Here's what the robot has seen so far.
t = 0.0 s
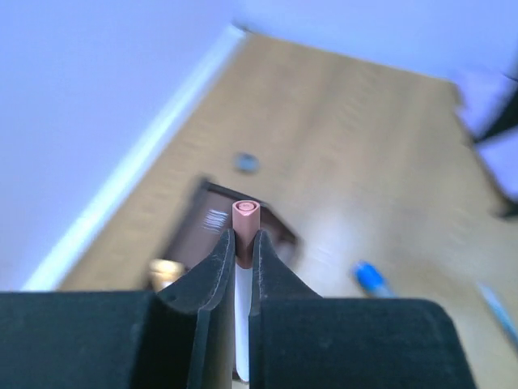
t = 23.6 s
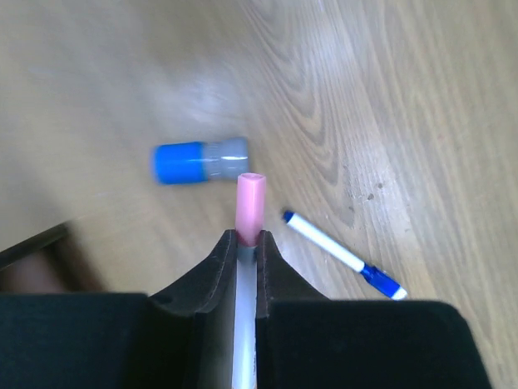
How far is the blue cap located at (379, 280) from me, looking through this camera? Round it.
~10 inches

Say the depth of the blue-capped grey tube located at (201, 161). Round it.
~8 inches

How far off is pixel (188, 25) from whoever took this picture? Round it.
~9 inches

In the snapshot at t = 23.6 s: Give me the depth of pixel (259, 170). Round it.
~9 inches

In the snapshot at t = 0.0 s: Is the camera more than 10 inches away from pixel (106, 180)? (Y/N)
Y

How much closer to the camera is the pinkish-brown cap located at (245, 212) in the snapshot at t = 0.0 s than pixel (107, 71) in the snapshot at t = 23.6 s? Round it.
3 inches

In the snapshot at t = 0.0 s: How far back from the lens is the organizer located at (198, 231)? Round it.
~15 inches

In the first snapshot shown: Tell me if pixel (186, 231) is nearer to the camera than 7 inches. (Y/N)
N

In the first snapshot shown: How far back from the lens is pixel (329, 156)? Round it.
~21 inches

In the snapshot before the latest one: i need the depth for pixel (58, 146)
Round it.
~18 inches

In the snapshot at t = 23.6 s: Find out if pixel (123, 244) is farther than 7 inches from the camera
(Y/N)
Y

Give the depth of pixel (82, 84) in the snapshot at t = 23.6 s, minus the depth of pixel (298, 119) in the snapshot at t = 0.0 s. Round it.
-15 inches

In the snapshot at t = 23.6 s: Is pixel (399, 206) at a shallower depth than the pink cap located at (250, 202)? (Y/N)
N

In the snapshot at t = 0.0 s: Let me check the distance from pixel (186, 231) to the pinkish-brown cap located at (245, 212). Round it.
~9 inches

